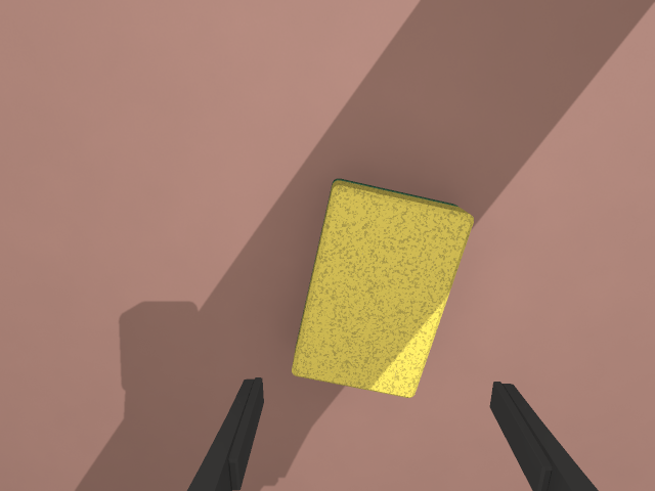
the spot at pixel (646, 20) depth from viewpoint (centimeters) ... 16.8
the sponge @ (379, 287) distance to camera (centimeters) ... 17.8
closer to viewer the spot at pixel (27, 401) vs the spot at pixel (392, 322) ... spot at pixel (392, 322)
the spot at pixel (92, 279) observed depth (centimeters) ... 20.6
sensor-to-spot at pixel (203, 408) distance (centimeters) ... 22.9
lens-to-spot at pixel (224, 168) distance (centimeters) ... 18.8
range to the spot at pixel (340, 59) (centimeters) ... 17.3
